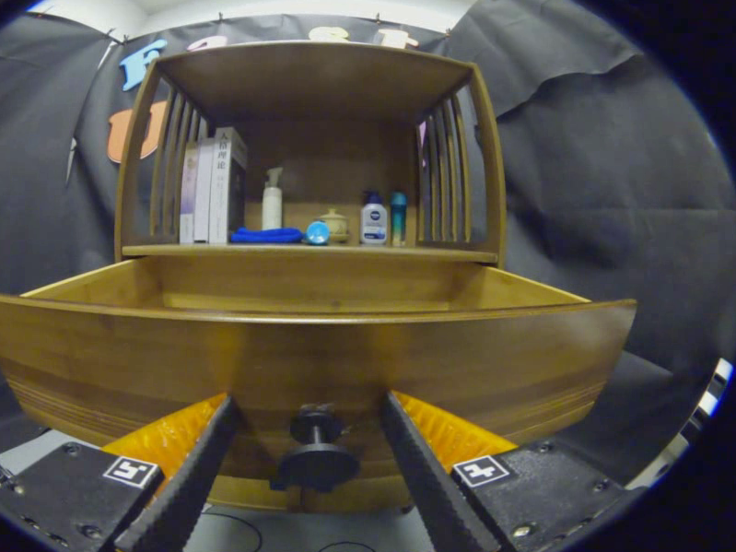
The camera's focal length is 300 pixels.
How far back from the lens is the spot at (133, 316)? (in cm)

10.7 cm

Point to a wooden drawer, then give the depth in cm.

(305, 355), 12.9 cm

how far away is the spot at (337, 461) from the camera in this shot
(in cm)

9.8 cm

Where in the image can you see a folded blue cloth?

(266, 235)

